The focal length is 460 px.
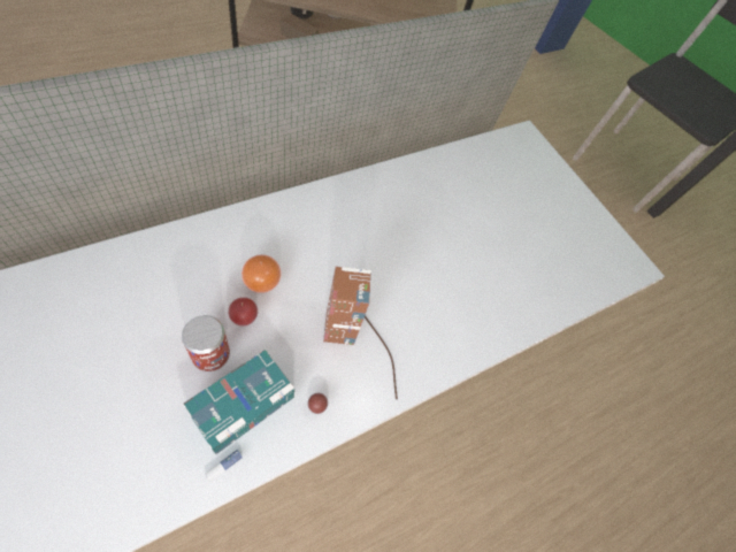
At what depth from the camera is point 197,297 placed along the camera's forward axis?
0.978 m

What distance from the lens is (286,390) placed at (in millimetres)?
849

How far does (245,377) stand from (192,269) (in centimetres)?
30.0

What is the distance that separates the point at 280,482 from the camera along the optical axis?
1395 mm

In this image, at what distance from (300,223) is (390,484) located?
873 millimetres

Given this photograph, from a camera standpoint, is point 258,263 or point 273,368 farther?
point 258,263

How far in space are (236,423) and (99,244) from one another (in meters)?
0.517

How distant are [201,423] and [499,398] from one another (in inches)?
44.98

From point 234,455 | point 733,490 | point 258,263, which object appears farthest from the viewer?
point 733,490

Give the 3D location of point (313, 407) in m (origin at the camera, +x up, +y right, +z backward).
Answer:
(-0.248, -0.103, -0.872)

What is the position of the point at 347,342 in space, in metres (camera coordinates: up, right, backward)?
(-0.138, -0.042, -0.968)

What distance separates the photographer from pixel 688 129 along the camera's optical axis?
1.854 meters

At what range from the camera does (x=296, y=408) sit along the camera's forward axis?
89.8cm

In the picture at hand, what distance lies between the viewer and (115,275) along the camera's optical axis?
0.973 meters

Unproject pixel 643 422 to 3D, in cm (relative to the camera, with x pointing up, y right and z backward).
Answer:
(-53.2, 100.0, -168.2)

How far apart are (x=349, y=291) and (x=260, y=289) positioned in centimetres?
24.2

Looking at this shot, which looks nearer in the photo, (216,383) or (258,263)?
(216,383)

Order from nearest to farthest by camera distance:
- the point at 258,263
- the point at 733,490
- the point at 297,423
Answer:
the point at 297,423 → the point at 258,263 → the point at 733,490

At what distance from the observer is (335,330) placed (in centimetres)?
91.8

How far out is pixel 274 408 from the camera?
0.864 meters

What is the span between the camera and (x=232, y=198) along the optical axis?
4.181 feet

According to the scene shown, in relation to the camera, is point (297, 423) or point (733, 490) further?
point (733, 490)

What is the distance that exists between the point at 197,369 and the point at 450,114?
103.8 cm
